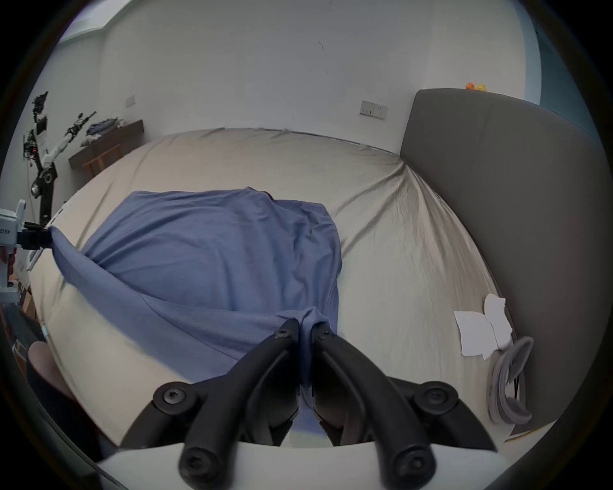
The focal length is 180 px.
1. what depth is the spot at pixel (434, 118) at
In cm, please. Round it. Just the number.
60
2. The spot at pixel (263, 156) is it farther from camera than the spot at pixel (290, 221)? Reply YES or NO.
YES
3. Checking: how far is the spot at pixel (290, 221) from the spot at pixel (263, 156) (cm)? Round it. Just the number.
46
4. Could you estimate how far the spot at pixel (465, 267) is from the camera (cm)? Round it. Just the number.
34
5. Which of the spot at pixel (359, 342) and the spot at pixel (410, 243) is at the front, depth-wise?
spot at pixel (359, 342)
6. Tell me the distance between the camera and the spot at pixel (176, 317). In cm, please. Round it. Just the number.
19
